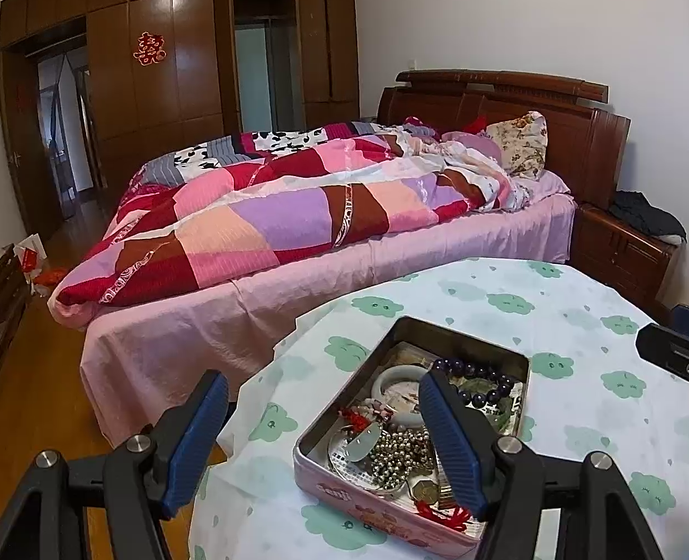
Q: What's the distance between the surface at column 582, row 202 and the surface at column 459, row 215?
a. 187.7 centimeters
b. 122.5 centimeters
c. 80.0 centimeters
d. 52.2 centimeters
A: c.
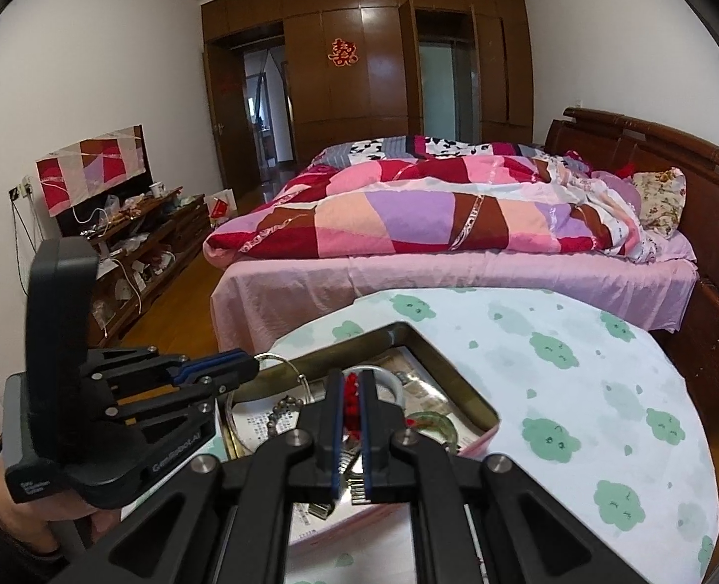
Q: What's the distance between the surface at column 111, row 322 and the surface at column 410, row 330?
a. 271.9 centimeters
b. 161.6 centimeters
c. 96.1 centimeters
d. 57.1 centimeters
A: b.
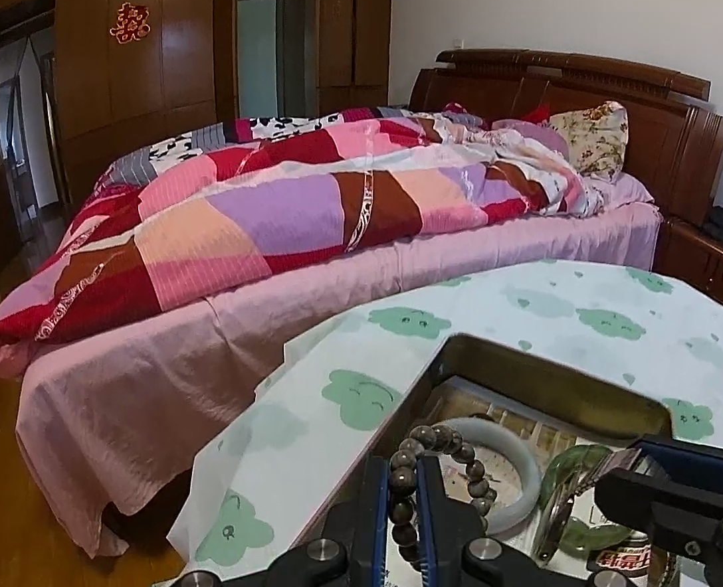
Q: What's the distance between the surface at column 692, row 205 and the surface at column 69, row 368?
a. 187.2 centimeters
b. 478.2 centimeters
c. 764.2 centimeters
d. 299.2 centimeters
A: a.
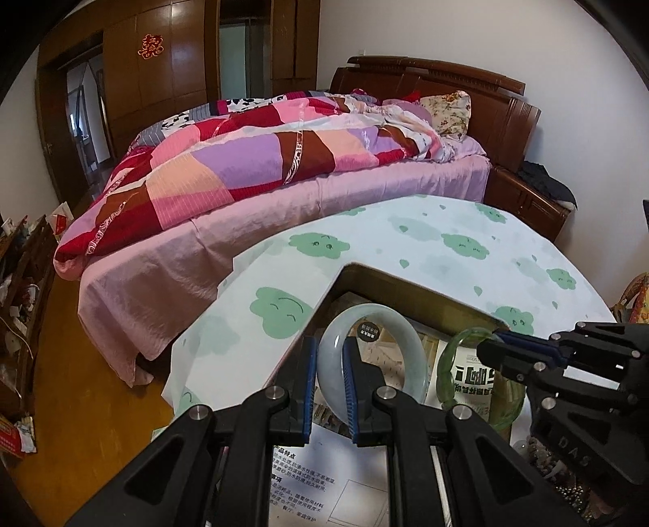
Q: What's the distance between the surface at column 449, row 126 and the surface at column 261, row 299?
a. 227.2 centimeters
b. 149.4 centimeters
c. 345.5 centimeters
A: b.
